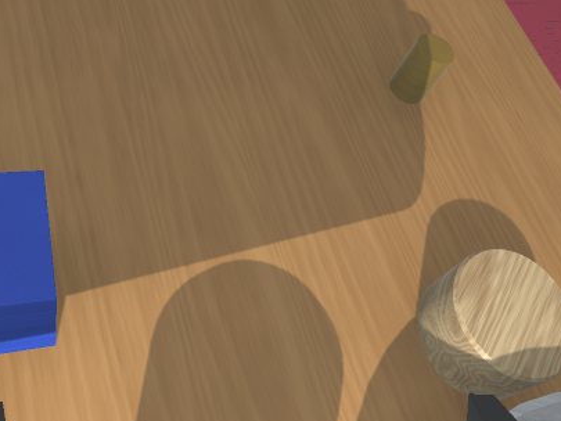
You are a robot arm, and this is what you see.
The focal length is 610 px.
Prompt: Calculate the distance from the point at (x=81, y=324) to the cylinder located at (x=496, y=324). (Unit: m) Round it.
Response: Estimated: 0.16 m.

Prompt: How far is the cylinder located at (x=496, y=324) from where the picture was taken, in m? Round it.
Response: Depth: 0.24 m.

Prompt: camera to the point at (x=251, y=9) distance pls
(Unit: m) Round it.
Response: The point at (x=251, y=9) sits about 0.33 m away.

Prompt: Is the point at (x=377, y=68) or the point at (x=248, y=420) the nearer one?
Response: The point at (x=248, y=420) is the nearer one.

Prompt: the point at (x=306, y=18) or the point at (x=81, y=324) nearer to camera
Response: The point at (x=81, y=324) is the nearer one.

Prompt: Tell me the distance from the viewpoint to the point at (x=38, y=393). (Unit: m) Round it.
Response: It's roughly 0.20 m from the lens.

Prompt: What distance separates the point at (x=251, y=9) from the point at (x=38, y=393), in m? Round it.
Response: They're about 0.22 m apart.

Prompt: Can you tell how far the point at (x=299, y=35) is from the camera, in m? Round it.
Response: Approximately 0.33 m.

